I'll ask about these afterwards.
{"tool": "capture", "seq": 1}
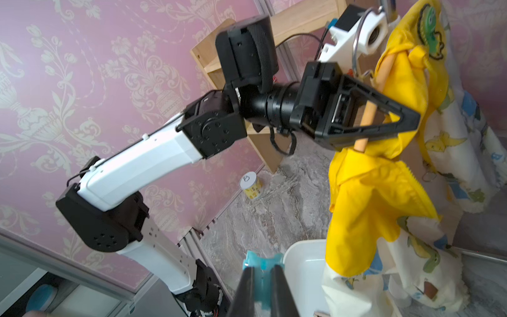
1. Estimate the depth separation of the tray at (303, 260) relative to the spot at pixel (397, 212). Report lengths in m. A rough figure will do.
0.29
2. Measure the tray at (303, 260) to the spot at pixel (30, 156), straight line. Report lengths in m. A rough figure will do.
0.74
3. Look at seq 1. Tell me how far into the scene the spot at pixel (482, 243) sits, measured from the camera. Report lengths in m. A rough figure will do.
0.38
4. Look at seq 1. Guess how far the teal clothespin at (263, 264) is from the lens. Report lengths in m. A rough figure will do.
0.09
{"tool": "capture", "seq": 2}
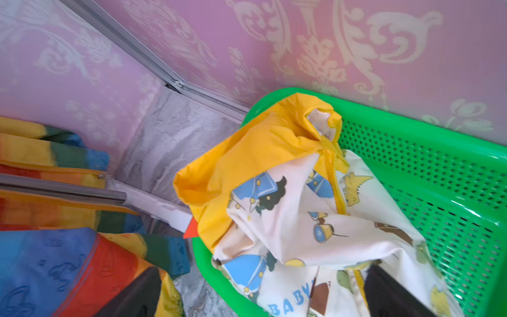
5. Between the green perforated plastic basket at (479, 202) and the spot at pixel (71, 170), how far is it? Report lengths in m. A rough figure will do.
0.62
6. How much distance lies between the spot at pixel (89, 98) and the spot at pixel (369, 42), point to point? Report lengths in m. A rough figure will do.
0.57
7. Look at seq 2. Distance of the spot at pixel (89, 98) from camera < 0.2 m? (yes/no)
No.
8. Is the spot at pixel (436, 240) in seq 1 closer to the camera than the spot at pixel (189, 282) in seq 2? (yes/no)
Yes.
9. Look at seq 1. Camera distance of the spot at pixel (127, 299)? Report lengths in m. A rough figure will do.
0.76
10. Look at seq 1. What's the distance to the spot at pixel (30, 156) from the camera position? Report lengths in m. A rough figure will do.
0.56
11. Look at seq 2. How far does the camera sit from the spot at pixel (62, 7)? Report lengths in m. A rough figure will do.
0.41
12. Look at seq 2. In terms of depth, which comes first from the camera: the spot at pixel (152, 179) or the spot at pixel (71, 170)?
spot at pixel (71, 170)
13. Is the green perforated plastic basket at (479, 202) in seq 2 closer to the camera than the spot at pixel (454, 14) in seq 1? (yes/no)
Yes.
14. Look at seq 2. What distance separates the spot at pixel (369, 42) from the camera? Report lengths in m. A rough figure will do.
0.16
